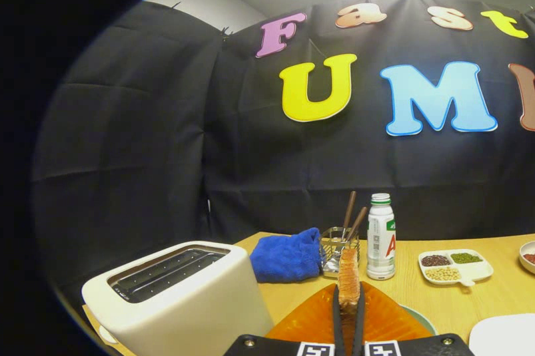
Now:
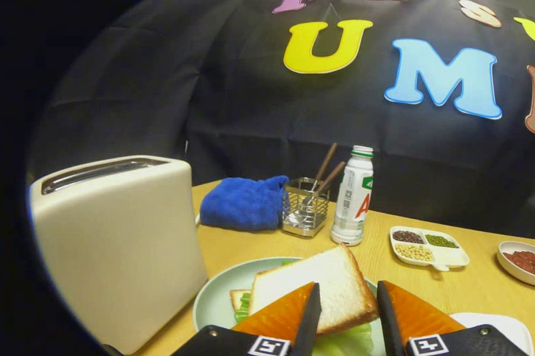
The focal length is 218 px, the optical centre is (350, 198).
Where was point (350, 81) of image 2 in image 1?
[350, 121]
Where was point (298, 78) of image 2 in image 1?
[302, 126]
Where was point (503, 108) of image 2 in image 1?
[497, 117]
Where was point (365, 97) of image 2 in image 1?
[369, 135]
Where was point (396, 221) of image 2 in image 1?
[423, 247]
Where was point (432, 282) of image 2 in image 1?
[462, 296]
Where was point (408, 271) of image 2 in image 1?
[439, 291]
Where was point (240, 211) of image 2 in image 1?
[284, 267]
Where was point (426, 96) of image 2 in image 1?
[425, 123]
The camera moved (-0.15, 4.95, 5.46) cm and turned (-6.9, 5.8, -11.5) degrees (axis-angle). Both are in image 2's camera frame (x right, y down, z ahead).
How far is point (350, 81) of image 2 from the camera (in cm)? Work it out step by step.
Same point in image 1: (350, 121)
Lens distortion: too large to triangulate
Depth ~ 58.7 cm
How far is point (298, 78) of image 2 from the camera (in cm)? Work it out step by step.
Same point in image 1: (302, 126)
Lens distortion: too large to triangulate
Depth ~ 60.9 cm
